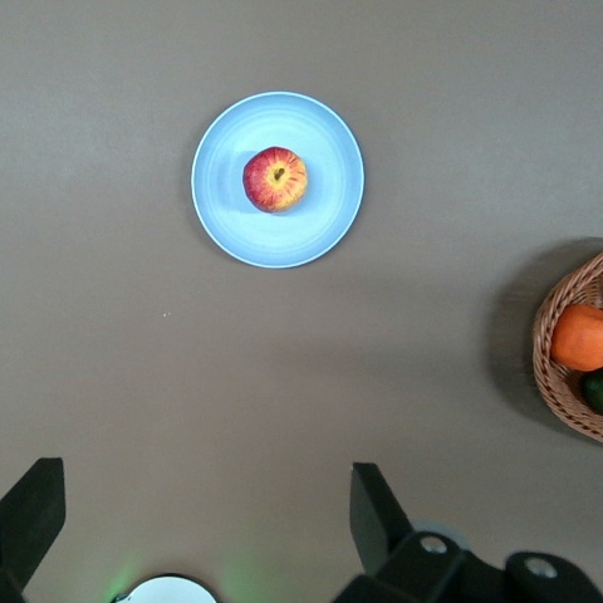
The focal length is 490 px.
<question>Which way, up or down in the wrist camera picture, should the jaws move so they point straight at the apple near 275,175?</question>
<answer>up</answer>
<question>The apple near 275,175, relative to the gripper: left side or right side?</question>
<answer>right</answer>
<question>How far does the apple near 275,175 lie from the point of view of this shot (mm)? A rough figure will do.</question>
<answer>around 513 mm</answer>
